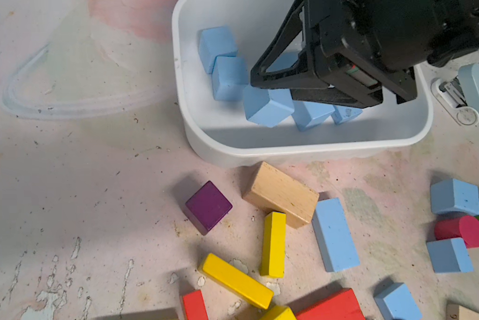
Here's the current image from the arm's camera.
2 centimeters wide hole, the purple cube pass or not
(Y/N) N
What is the distance between the camera and the wooden block? ~27.7 centimeters
Please estimate how far the wooden block at pixel (x=279, y=194) lies from the purple cube at pixel (x=208, y=205). ~6.4 centimeters
